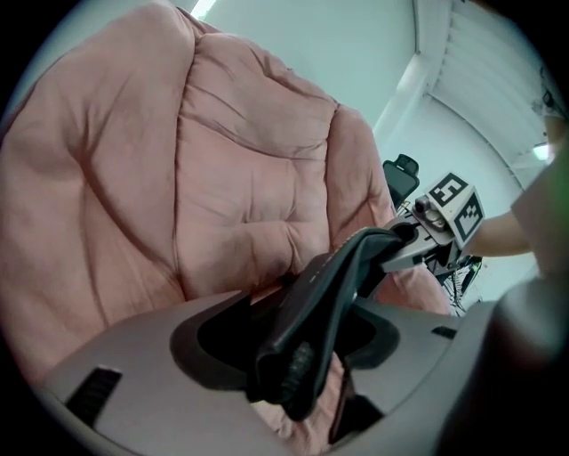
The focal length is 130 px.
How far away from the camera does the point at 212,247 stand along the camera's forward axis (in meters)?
0.189

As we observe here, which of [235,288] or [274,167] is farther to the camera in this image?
[274,167]

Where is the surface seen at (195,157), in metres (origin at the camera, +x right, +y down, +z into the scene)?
(-0.132, -0.102, 0.158)

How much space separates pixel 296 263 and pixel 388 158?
230.5 cm

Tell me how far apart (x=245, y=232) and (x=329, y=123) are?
0.368 meters

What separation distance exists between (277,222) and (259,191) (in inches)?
3.39

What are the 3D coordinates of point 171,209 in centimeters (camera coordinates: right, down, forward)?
(-14.6, -2.3, 13.8)

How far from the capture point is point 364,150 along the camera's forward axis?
0.323 meters

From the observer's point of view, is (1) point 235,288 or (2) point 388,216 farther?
(2) point 388,216

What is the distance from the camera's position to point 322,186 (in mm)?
343

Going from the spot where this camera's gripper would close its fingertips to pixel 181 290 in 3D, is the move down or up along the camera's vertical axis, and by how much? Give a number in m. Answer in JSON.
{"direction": "down", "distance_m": 0.035}

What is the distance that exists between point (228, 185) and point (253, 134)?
109 mm

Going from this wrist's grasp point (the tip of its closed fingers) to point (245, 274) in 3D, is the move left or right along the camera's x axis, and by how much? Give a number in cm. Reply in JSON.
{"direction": "left", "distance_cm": 8.4}

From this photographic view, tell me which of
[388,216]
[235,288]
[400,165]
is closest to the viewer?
[235,288]

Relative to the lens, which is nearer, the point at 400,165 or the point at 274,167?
the point at 274,167

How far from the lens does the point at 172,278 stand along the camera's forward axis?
0.134 meters

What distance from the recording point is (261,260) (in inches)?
10.35

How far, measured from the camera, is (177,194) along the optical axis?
149 millimetres

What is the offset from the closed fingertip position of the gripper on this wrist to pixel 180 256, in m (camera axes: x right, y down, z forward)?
(-0.152, -0.014, 0.043)

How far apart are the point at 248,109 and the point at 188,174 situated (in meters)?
0.145

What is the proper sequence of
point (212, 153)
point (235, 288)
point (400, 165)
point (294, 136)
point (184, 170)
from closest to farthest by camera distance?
point (184, 170) → point (212, 153) → point (235, 288) → point (294, 136) → point (400, 165)

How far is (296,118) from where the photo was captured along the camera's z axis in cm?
23.2

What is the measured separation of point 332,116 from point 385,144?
1611mm

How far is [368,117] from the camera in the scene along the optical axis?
1.000 m

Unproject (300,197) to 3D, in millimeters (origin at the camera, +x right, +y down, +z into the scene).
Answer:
(31, -73, 313)

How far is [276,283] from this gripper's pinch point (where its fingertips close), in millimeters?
209

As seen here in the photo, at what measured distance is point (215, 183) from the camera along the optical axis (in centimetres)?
18.6
